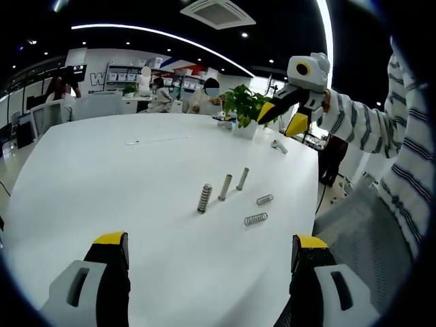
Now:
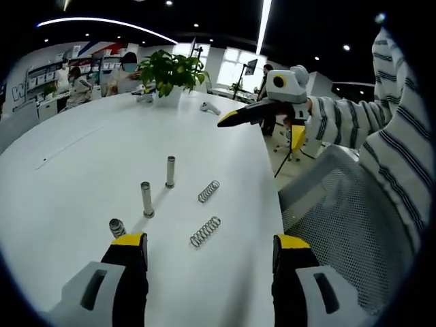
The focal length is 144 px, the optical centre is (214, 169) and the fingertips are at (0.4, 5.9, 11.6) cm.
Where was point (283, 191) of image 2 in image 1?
[319, 218]
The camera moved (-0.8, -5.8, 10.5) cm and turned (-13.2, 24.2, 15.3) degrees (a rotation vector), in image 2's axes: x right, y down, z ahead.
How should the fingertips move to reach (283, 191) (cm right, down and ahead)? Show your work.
In image 1: (319, 218)
Lens distortion: too large to triangulate
Depth by eye ≈ 29.8 cm
Right of the camera ≈ 15.6 cm
Down from the camera ≈ 4.9 cm
Offset = (right, down, depth) − fingertips = (15.6, 4.9, 29.8) − (0.4, 5.9, 11.6) = (15.2, -1.0, 18.2) cm
Would closing now pinch that exact spot? no
